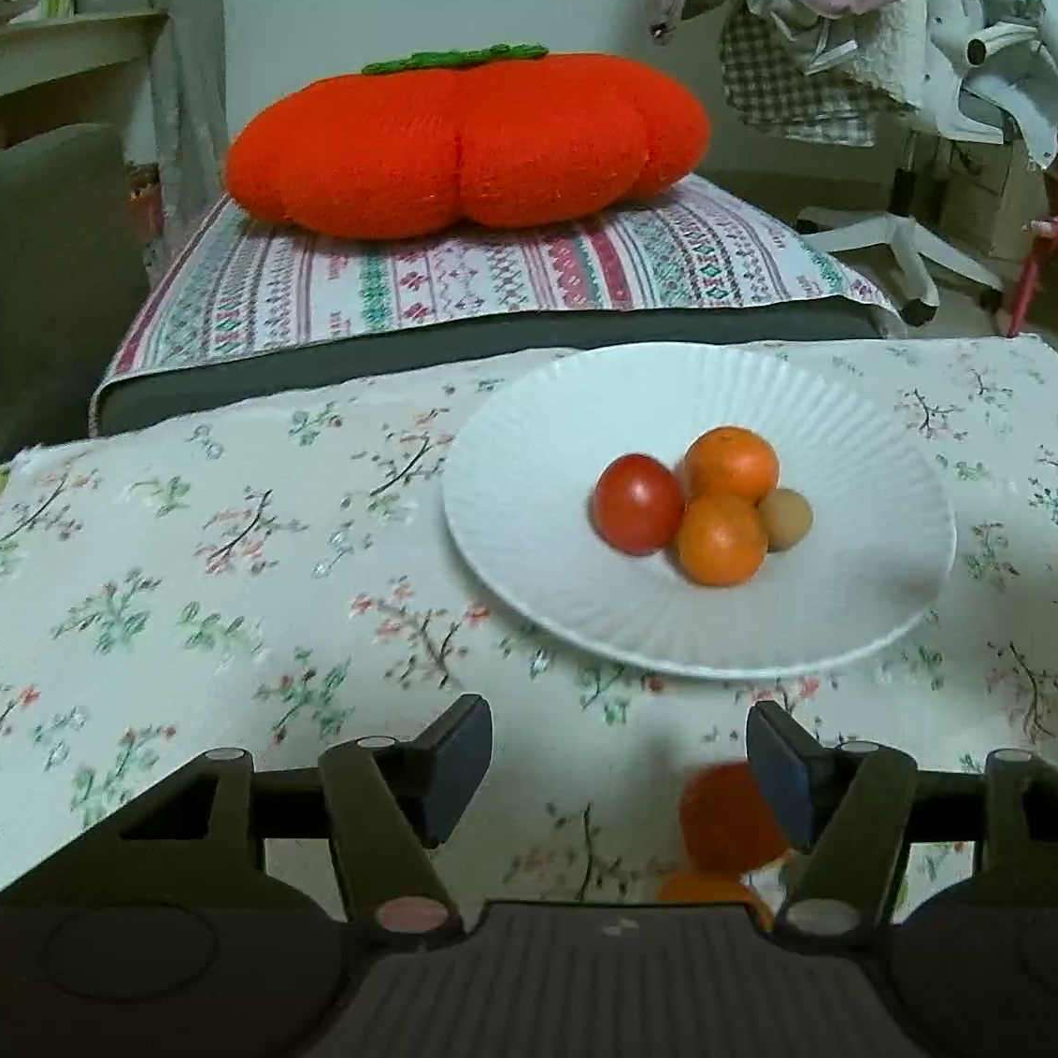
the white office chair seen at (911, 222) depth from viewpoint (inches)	52.7
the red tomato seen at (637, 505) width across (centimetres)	3.7
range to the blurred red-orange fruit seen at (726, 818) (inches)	7.4
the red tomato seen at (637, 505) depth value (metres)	0.274
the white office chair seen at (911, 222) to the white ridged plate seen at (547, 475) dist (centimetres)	142.6
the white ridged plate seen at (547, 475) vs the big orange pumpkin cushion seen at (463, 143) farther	big orange pumpkin cushion
